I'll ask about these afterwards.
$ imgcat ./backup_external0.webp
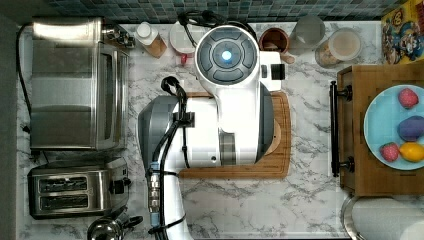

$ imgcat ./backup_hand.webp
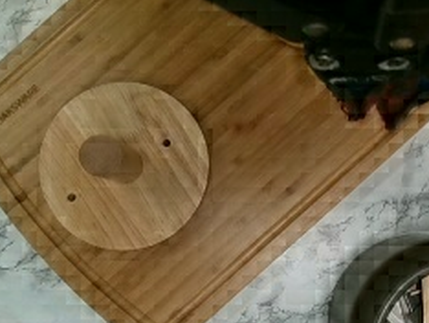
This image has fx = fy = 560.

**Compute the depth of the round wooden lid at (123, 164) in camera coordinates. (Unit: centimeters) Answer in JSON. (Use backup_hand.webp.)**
{"result_cm": 41.9}

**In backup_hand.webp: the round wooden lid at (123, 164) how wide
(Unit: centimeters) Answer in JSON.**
{"result_cm": 14.1}

